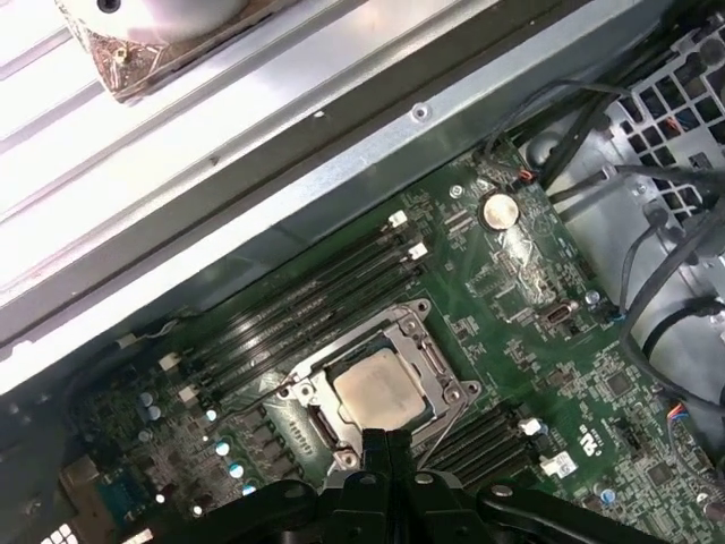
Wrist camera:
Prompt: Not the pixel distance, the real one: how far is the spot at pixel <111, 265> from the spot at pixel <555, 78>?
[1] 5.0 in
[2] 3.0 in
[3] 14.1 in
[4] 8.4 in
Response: 4

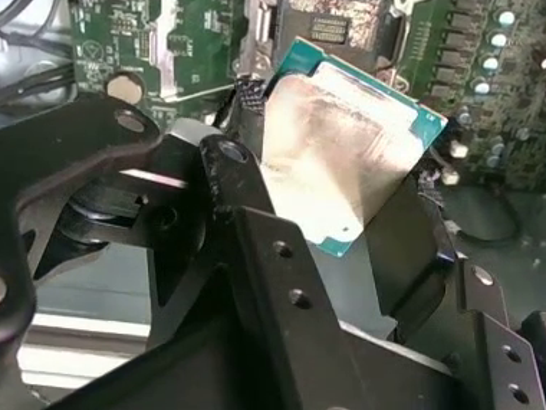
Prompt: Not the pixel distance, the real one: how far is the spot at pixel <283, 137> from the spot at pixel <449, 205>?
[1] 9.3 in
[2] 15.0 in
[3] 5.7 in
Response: 1

